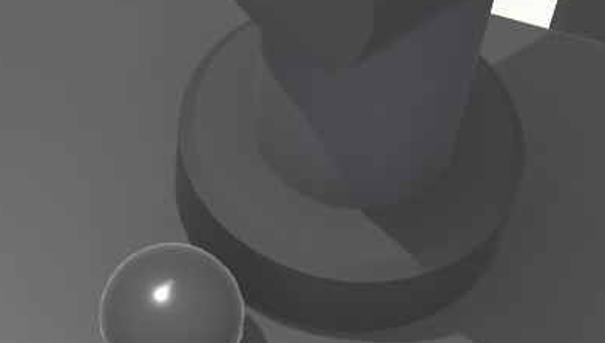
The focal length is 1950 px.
[request] How much distance separates the camera from the point at (437, 289) (m)? No need to be exact. Leave out the unit.
[reply] 0.55
[request] Quick one: depth of the ball at (172, 315) (m)? No need to be exact. Leave out the unit.
[reply] 0.51
[request] Tell me how far it is between the point at (448, 317) and the ball at (172, 315). Report lengths in m. No need to be exact. Leave out the unit.
[reply] 0.09
[request] distance from camera to the point at (482, 169) (m)? No need to be exact. Leave out the unit.
[reply] 0.55
[request] What's the distance to the point at (218, 62) from the camera position (m)? No need to be exact. Leave out the unit.
[reply] 0.57
